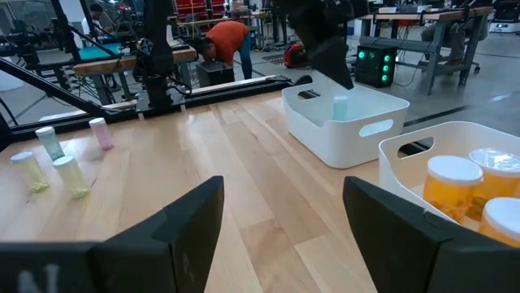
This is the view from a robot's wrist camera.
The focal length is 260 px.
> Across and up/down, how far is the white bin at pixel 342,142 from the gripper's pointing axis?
right by 10.6 cm and down by 6.7 cm
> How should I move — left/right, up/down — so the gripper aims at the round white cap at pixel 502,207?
right by 19.1 cm and down by 6.7 cm
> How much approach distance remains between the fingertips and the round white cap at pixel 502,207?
around 9.0 cm
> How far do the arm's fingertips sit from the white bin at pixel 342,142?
around 28.3 cm
